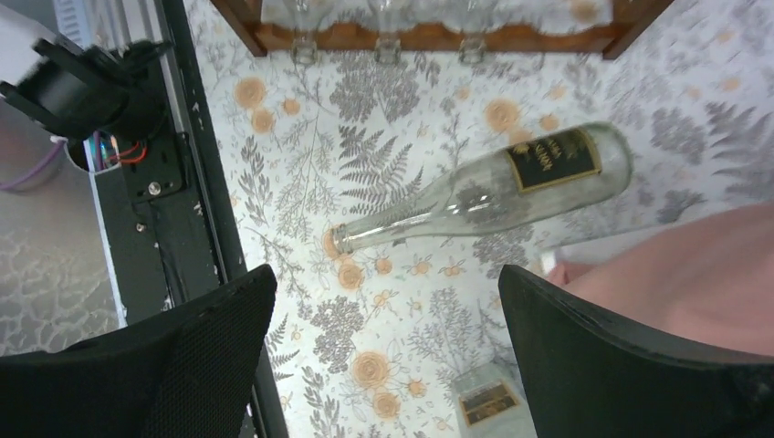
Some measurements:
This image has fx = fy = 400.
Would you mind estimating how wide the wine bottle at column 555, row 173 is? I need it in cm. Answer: Around 8.4 centimeters, I'd say.
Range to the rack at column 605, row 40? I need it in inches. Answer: The camera is 17.0 inches from the rack at column 605, row 40.
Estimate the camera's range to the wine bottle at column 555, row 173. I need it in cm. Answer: That's 38.4 centimeters.
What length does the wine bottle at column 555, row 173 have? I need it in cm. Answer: I make the wine bottle at column 555, row 173 about 34.3 centimeters.
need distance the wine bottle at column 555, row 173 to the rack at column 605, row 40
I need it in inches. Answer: approx 7.1 inches
